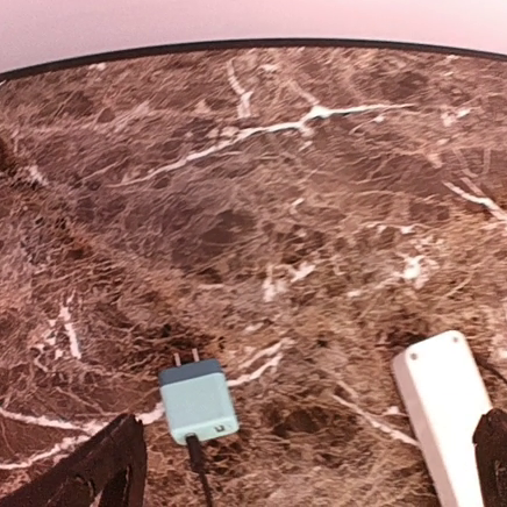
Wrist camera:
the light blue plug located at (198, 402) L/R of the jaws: Left.
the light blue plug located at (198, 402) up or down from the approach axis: Down.
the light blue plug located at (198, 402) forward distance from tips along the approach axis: 92 millimeters.
